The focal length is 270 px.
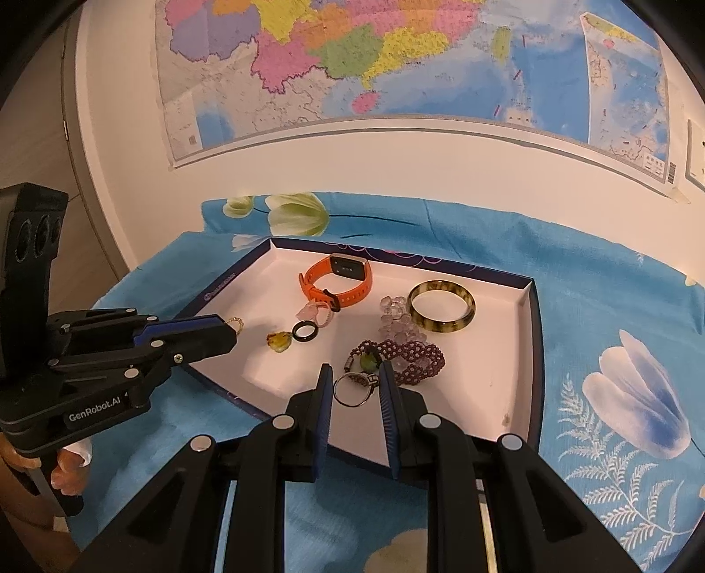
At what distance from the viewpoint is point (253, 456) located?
0.062m

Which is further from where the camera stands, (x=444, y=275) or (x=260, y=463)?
(x=444, y=275)

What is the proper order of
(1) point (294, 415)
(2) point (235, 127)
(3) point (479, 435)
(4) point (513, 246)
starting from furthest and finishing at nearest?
(2) point (235, 127), (4) point (513, 246), (3) point (479, 435), (1) point (294, 415)

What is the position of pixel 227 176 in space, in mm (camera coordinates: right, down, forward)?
(-243, -248, 439)

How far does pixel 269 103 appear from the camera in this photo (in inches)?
12.28

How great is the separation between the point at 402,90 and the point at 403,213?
16.1 centimetres

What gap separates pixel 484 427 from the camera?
146 millimetres

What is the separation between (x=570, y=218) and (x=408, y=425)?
0.332 metres

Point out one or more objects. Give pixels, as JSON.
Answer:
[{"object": "blue flowered cloth", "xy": [617, 309]}, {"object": "silver ring", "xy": [350, 390]}]

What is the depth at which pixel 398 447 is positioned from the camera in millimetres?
71

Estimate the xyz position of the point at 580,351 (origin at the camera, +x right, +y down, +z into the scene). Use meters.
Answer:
(0.194, 0.040, 0.169)

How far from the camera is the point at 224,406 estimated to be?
0.178 meters

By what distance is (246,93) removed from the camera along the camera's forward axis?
308mm

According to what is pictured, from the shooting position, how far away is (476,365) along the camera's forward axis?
0.598 ft

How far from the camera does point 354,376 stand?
18.8 centimetres

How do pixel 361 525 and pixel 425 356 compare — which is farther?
pixel 425 356

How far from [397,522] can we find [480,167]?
34.5cm

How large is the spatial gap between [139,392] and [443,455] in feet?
0.373
